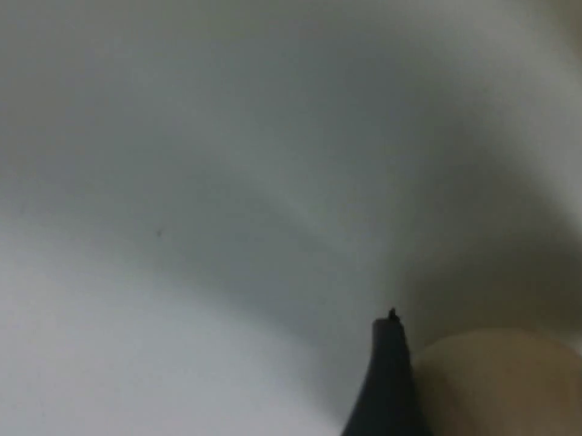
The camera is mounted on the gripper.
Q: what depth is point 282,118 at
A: approx. 5.2 inches
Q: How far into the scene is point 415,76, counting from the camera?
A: approx. 5.1 inches
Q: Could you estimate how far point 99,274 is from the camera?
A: approx. 5.7 inches
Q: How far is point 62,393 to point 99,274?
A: approx. 1.5 inches
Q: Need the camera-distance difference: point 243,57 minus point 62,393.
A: approx. -0.9 inches
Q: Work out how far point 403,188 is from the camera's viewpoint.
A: approx. 5.3 inches
